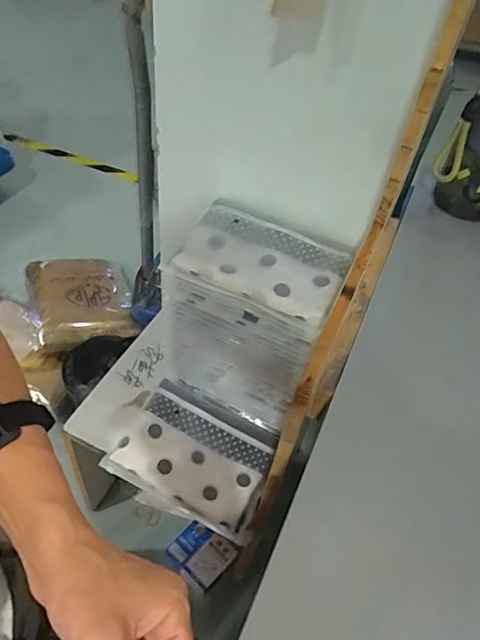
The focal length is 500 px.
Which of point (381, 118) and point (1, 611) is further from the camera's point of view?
point (381, 118)

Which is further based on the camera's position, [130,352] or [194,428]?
[130,352]

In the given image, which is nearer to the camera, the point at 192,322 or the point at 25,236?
the point at 192,322

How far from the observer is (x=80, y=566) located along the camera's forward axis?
305 millimetres

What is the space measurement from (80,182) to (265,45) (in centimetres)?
130.3

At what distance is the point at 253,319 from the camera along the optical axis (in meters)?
0.65

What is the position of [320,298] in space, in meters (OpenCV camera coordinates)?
(0.100, -0.027, 0.626)

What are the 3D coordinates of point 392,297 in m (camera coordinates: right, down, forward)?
(0.185, -0.027, 0.607)

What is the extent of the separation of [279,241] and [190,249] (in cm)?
12.0

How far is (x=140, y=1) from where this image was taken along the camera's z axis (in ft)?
2.18

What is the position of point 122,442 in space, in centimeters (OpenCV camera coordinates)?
(-17.4, 18.2, 74.0)

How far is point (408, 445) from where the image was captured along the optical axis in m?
0.49

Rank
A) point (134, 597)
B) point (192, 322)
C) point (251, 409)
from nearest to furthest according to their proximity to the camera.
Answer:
point (134, 597)
point (192, 322)
point (251, 409)

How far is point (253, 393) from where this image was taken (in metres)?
0.76

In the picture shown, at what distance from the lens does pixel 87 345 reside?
1.12m

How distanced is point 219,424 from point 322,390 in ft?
1.10

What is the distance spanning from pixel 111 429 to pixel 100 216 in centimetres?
100.7

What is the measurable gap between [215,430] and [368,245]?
36.2 centimetres

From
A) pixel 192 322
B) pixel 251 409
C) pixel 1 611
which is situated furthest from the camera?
pixel 251 409

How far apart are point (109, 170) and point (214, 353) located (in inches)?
49.29

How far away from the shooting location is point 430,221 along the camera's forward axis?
629 mm

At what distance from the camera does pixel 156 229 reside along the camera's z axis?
3.467 ft

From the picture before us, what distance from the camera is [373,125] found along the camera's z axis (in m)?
0.57
